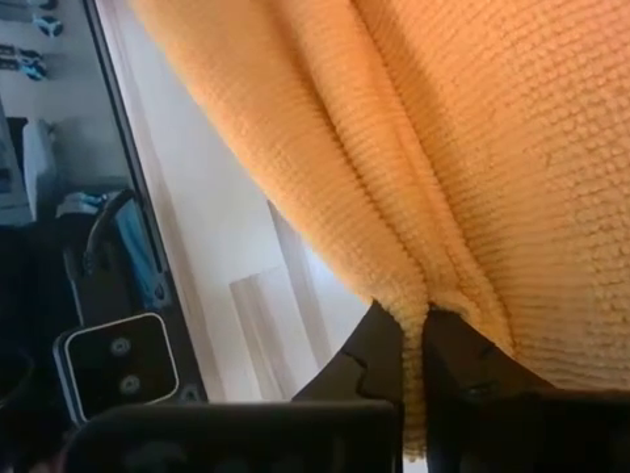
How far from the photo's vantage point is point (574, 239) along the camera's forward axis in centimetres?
8.0

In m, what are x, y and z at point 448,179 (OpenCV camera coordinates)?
(0.033, -0.014, 0.101)

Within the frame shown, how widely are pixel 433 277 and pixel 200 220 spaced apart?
110 millimetres

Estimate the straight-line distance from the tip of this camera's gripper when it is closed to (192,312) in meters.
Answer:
0.116

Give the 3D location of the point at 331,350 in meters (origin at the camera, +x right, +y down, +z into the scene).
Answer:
(0.005, 0.035, 0.130)

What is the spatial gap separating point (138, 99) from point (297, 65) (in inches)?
4.37

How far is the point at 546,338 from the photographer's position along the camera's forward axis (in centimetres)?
8.8

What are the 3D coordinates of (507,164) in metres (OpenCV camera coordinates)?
(0.042, -0.015, 0.088)

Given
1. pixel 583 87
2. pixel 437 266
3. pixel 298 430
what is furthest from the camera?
pixel 437 266

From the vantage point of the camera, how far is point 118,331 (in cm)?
21.0

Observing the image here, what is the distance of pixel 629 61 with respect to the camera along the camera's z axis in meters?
0.068

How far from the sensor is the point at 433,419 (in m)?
0.073

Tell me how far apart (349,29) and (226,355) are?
132mm

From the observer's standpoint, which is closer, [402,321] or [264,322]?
[402,321]

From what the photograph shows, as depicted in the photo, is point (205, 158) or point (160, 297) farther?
point (160, 297)

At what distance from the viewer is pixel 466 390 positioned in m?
0.059

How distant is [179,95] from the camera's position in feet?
0.562

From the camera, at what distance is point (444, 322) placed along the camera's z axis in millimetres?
85

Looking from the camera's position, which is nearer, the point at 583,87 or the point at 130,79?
the point at 583,87

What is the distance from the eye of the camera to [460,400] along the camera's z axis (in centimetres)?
6.0

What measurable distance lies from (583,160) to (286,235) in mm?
88

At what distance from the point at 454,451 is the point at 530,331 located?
41 mm

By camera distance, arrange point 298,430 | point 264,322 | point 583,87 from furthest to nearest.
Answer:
point 264,322
point 583,87
point 298,430

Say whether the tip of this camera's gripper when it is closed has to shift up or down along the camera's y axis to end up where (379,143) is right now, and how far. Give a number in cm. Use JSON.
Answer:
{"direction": "up", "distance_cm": 4.1}

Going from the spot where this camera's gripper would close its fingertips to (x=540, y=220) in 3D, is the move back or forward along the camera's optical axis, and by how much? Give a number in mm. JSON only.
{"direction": "back", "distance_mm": 22}

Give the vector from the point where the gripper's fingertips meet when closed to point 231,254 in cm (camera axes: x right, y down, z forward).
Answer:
(-5.2, -1.2, 5.6)

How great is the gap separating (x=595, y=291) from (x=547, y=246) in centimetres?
1.3
